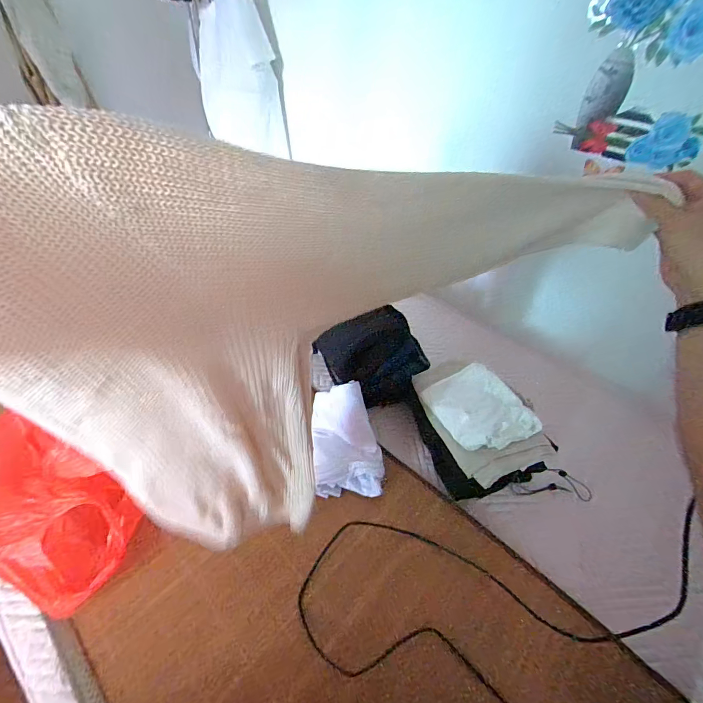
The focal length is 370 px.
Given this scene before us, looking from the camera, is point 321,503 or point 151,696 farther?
point 321,503

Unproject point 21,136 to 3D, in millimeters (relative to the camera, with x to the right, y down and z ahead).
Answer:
(-156, -102, 173)

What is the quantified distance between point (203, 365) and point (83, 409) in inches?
3.98

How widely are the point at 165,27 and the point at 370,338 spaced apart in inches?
47.86

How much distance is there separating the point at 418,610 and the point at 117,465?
19.86 inches

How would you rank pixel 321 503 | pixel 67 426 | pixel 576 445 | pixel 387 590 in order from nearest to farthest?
pixel 67 426 → pixel 387 590 → pixel 321 503 → pixel 576 445

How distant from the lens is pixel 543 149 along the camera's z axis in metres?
0.823

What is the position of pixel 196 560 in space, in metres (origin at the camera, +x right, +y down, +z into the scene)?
(-0.257, 0.347, 0.607)

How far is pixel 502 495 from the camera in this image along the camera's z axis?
74.7cm

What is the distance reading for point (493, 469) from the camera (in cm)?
67.5

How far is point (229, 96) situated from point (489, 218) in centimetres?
117.7

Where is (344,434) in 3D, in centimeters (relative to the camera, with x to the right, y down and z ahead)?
(-1.4, 17.3, 76.1)

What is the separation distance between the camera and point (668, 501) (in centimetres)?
79.4

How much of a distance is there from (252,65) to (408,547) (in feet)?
4.345

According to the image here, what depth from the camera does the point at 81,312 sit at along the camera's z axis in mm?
240

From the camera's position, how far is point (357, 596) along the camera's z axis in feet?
1.937

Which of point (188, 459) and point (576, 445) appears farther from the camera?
point (576, 445)

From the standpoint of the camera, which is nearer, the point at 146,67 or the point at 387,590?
the point at 387,590

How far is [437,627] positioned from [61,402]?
0.599 meters

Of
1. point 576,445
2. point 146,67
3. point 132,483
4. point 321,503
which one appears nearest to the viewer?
point 132,483

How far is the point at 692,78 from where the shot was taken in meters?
0.612

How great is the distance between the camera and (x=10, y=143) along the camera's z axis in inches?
6.84

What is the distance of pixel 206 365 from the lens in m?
0.307
